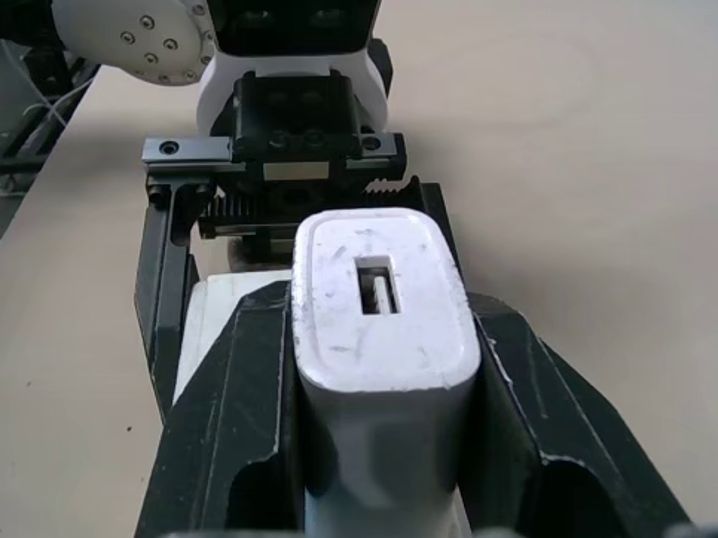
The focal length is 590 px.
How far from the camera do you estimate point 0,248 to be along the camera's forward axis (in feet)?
0.726

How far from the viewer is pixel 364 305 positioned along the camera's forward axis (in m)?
0.080

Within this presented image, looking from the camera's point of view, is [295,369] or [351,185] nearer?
[295,369]

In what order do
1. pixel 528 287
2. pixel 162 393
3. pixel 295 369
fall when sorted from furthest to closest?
1. pixel 528 287
2. pixel 162 393
3. pixel 295 369

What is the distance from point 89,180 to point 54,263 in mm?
63

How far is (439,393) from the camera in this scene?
2.66 inches

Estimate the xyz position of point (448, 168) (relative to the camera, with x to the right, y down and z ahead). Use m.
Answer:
(0.039, -0.044, 0.259)

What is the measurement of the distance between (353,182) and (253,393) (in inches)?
4.49

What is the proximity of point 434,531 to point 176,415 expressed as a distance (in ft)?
0.137

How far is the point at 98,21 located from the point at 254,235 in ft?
0.397

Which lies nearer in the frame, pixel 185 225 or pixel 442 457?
pixel 442 457

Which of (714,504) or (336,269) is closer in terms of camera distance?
(336,269)

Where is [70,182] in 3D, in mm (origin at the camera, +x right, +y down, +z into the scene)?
(-133, -40, 260)

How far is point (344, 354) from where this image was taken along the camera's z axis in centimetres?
6.9

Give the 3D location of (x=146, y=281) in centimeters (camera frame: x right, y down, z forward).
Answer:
(-5.6, 0.3, 15.1)

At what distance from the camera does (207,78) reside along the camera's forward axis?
0.189 metres

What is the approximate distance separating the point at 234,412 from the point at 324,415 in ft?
0.037

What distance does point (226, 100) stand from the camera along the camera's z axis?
0.184 meters

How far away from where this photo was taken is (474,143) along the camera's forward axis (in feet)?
0.905

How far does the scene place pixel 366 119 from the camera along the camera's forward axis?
20.2 centimetres

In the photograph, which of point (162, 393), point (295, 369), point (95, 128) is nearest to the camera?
point (295, 369)

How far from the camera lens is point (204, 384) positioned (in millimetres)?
67

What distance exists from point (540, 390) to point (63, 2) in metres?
0.237
